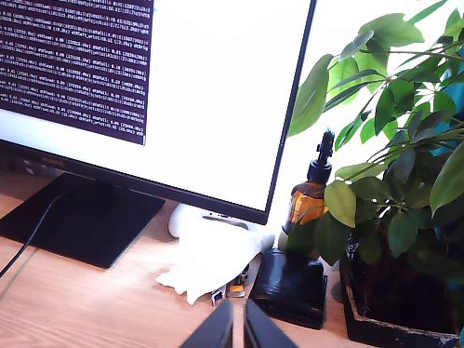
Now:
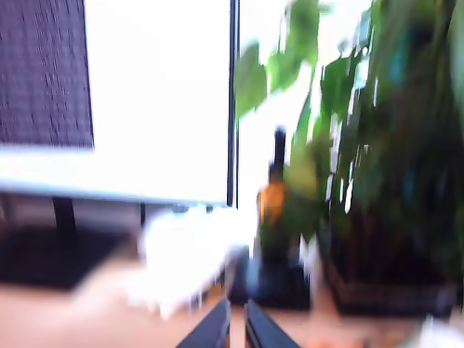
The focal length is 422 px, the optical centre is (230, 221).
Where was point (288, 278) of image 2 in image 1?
[308, 283]
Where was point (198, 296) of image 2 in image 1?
[221, 291]
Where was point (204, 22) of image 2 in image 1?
[275, 41]
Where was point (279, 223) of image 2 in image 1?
[309, 231]
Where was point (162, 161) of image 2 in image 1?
[209, 163]
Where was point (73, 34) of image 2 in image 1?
[140, 26]
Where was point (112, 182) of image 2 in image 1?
[158, 173]
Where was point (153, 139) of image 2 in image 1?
[204, 142]
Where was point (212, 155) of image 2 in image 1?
[258, 168]
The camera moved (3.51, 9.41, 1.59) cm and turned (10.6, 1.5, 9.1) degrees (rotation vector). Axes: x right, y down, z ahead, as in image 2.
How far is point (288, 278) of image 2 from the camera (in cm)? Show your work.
Same point in image 1: (308, 283)
Lens distortion: small
With the camera's turn undone = (308, 283) rotated by (-10.6, -1.5, -9.1) degrees = (315, 352)
Disparity in y = 352 - 278 = 74 px
Pixels from centre = 352 - 221 = 131 px
Depth = (focal length × move down - pixels from centre × move ahead) / disparity = (422 × 9.41 - 131 × 1.59) / 74 = (3971.02 - 208.29) / 74 = 3762.73 / 74 = 50.8 cm
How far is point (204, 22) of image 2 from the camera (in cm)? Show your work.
Same point in image 1: (275, 41)
Lens distortion: small
With the camera's turn undone = (275, 41) rotated by (-10.6, -1.5, -9.1) degrees = (240, 124)
Disparity in y = 124 - 22 = 102 px
Pixels from centre = 124 - 221 = -97 px
Depth = (focal length × move down - pixels from centre × move ahead) / disparity = (422 × 9.41 - (-97) × 1.59) / 102 = (3971.02 - (-154.23)) / 102 = 4125.25 / 102 = 40.4 cm
